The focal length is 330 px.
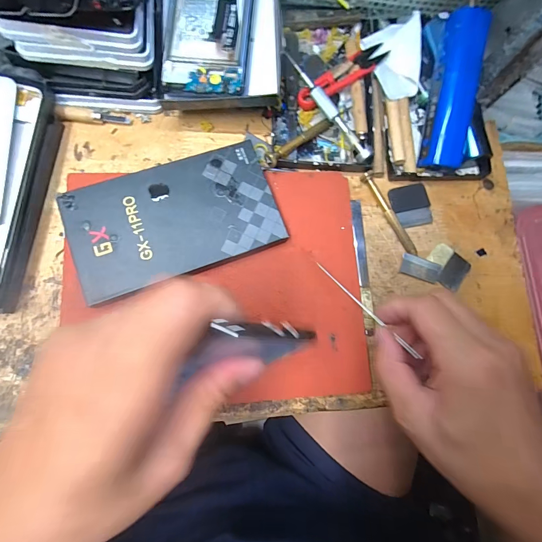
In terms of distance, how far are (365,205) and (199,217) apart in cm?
16.0

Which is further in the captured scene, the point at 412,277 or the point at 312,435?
the point at 312,435

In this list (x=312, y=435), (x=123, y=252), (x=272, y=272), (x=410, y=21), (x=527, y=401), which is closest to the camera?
(x=527, y=401)

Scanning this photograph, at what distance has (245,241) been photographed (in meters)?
0.28

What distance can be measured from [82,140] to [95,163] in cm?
2.4

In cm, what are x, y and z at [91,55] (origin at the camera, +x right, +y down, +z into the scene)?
(-14.1, -16.9, 26.0)

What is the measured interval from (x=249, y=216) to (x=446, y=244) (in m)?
0.20

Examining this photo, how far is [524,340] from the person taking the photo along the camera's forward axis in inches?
12.39

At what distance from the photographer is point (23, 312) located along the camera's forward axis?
0.893 feet

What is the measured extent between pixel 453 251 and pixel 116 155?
0.33m

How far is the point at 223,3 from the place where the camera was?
0.28 meters

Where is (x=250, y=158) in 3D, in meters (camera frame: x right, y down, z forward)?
(-0.018, -0.101, 0.297)

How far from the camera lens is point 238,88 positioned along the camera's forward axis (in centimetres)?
27.3

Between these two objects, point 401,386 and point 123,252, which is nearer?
point 401,386

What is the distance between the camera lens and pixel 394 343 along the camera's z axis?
9.07 inches

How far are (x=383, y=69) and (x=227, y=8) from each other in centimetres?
15.6

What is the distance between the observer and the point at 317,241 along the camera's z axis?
307mm

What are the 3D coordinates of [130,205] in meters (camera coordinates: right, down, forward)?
(-0.118, -0.055, 0.278)

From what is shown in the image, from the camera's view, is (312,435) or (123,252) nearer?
(123,252)

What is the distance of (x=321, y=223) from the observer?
0.31m

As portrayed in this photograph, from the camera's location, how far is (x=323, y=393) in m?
0.29

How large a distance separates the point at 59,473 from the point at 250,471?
321 mm

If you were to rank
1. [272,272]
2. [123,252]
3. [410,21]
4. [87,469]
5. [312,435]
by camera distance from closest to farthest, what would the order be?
[87,469]
[123,252]
[272,272]
[410,21]
[312,435]
